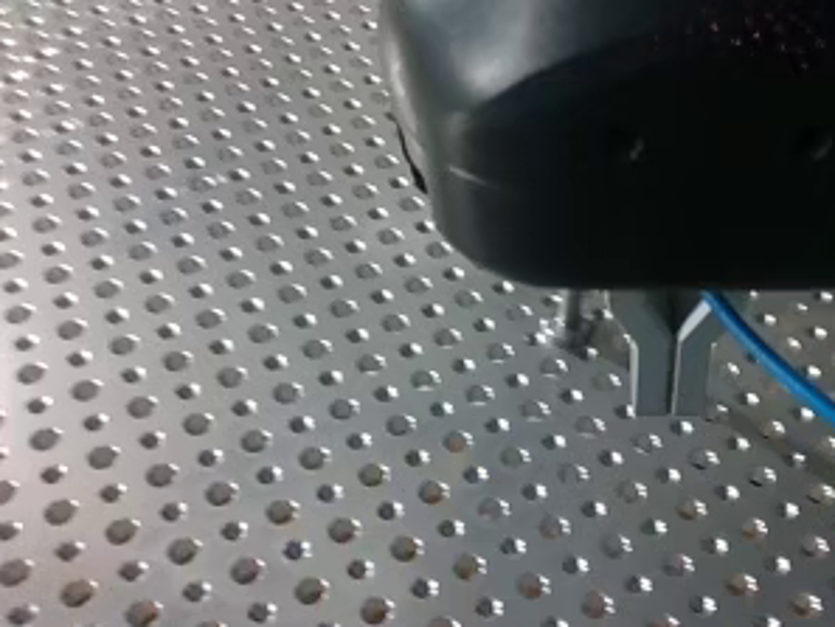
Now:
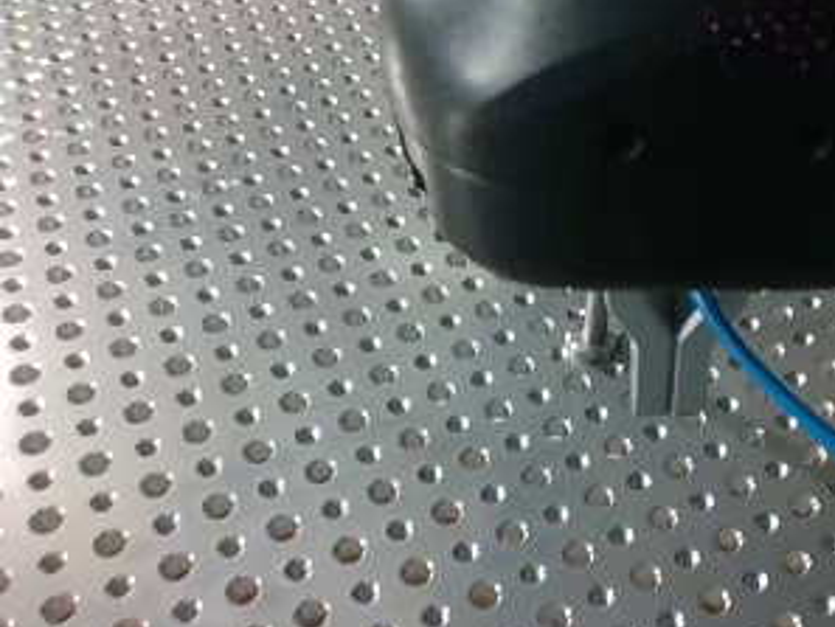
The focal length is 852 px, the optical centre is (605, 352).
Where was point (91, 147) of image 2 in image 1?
[81, 146]
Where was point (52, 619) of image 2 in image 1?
[71, 603]
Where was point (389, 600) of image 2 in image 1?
[381, 575]
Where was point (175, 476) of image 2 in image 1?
[178, 467]
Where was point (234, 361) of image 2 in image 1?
[229, 355]
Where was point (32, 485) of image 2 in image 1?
[44, 479]
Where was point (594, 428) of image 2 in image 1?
[570, 410]
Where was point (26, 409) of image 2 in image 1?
[34, 407]
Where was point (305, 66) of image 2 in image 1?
[287, 57]
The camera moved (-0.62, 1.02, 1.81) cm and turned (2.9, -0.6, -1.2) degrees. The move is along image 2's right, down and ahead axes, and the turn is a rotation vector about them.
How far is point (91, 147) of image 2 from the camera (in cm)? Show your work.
In image 1: (81, 146)
Lens distortion: small
Without the rotation = (81, 146) rotated by (-2.9, 0.6, 1.2) degrees = (103, 182)
Shift in y = 182 - 147 = 35 px
Pixels from centre = 182 - 352 = -170 px
Depth = (focal length * move down - pixels from centre * move ahead) / shift = (852 * 1.02 - (-170) * 1.81) / 35 = (869.04 - (-307.7)) / 35 = 1176.74 / 35 = 33.6 cm
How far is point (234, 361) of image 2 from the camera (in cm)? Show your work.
In image 1: (229, 355)
Lens distortion: small
Without the rotation = (229, 355) rotated by (-2.9, 0.6, 1.2) degrees = (239, 390)
Shift in y = 390 - 361 = 29 px
Pixels from centre = 390 - 352 = 38 px
Depth = (focal length * move down - pixels from centre * move ahead) / shift = (852 * 1.02 - 38 * 1.81) / 29 = (869.04 - 68.78) / 29 = 800.26 / 29 = 27.6 cm
